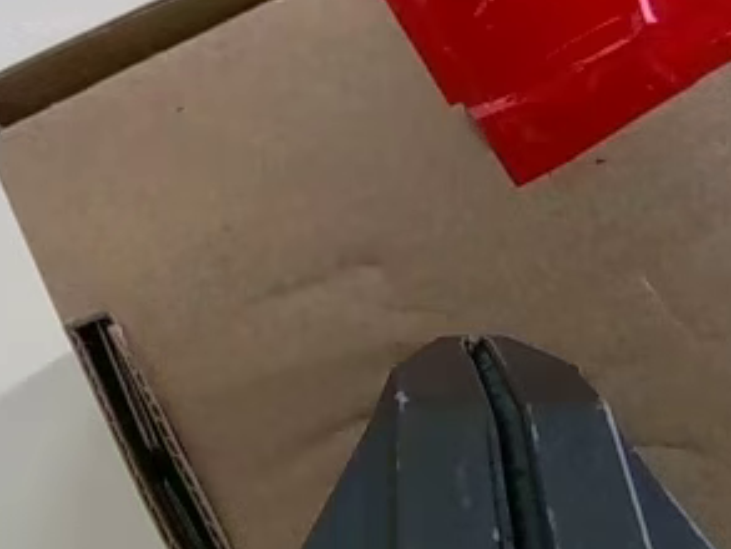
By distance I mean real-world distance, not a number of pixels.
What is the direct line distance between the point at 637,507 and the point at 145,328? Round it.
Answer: Roughly 6cm.
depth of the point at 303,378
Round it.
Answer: 10cm from the camera.
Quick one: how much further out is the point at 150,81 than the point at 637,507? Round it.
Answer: I'd say 4cm.
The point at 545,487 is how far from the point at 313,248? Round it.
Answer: Looks like 4cm.
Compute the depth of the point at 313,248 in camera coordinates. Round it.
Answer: Roughly 11cm from the viewpoint.
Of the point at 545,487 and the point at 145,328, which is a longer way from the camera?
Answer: The point at 145,328 is further away.
